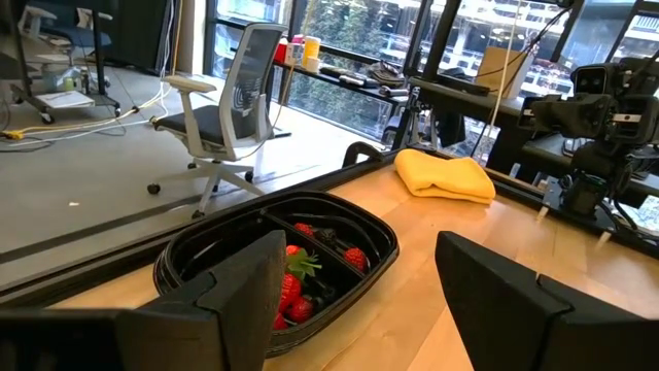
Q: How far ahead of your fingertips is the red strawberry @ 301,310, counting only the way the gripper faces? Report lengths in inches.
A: Approx. 5.0in.
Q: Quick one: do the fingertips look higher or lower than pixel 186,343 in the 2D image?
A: Higher.
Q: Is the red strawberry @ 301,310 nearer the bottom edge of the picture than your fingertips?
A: Yes.
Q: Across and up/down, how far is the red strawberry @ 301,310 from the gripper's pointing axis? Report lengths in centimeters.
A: Left: 3.6cm / down: 13.3cm.
